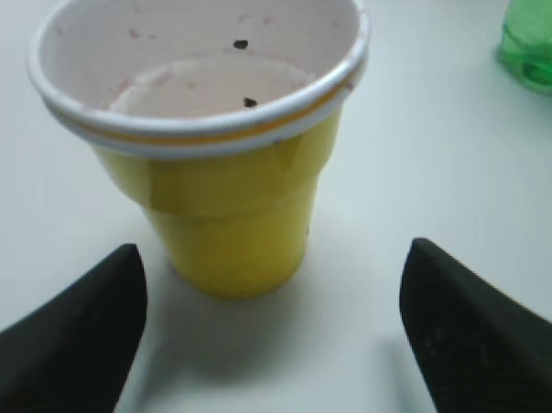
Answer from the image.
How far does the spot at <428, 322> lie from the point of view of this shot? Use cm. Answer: 10.7
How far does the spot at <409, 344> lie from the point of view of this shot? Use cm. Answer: 12.9
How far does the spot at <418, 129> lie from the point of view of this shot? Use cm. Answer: 18.5
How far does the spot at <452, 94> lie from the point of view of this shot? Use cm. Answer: 19.8
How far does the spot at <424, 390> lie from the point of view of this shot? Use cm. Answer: 12.3
